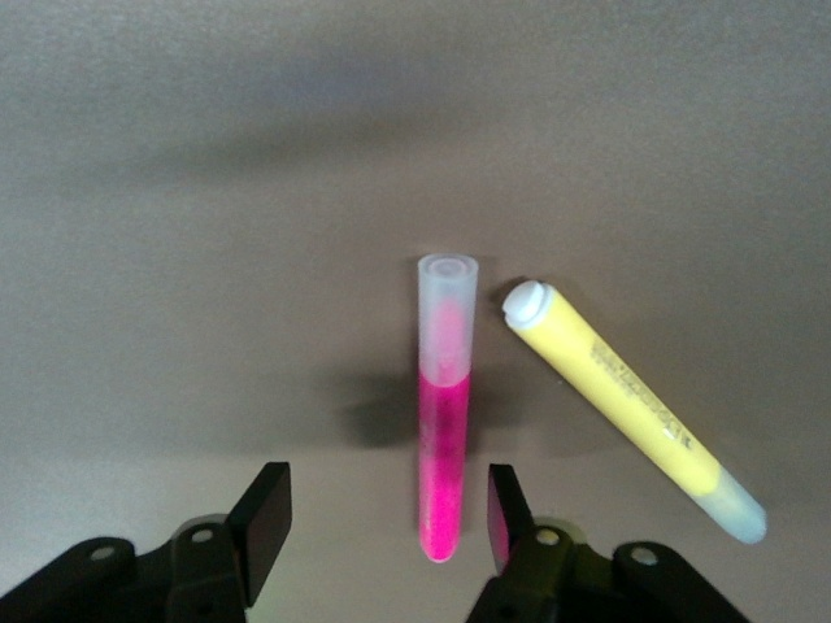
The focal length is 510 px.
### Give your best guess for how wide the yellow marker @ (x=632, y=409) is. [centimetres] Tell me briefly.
1.5 cm wide.

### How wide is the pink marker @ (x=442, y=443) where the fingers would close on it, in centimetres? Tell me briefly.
Best guess: 1.6 cm.

